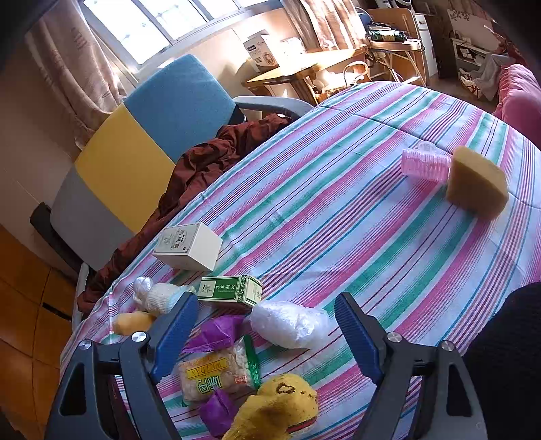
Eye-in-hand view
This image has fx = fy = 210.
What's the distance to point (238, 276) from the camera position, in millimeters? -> 218 millimeters
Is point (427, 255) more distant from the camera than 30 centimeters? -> no
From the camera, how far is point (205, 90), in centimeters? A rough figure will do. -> 70 centimeters
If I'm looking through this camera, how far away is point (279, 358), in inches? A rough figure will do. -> 7 inches
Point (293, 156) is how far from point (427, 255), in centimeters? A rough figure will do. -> 26 centimeters
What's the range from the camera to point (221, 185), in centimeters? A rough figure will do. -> 39 centimeters
